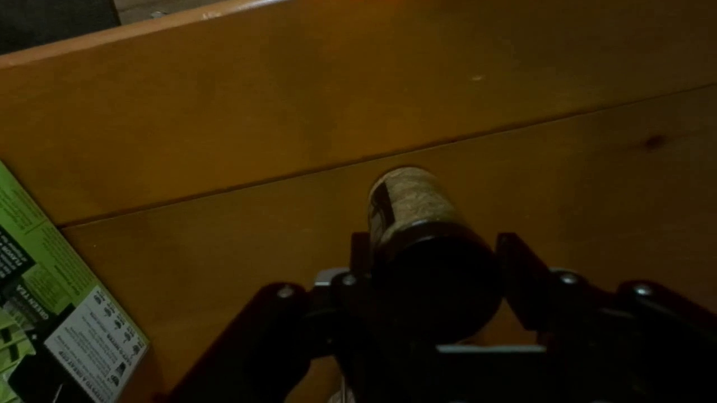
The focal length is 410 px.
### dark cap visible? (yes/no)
yes

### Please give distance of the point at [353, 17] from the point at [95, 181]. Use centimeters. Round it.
about 16 centimetres

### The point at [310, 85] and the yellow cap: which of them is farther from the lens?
not found

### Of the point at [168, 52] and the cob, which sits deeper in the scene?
no cob in this image

